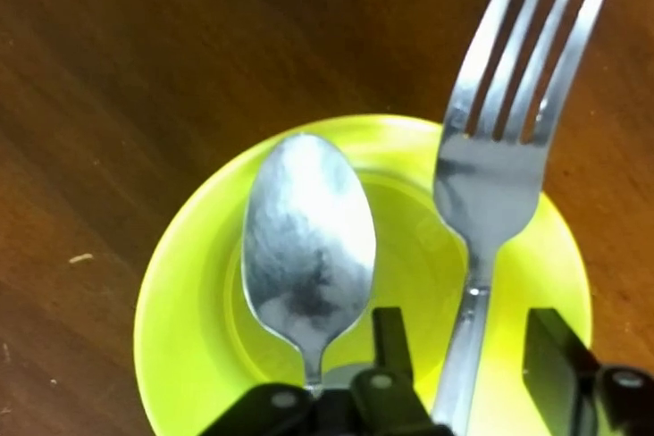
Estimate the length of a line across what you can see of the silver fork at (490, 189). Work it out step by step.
Actual size ≈ 2.6 cm
Edge pixels: (435, 172), (536, 204)
Size in the image = √((536 − 435)² + (204 − 172)²) = 106 px
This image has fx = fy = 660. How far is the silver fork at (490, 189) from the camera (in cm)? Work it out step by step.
Depth = focal length × actual size / size in the image = 660 × 2.6 / 106 = 16.2 cm
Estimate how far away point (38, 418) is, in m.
0.215
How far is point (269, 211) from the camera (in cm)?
15.8
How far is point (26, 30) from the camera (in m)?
0.184
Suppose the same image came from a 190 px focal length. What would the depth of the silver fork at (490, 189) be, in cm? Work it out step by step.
Depth = focal length × actual size / size in the image = 190 × 2.6 / 106 = 4.7 cm
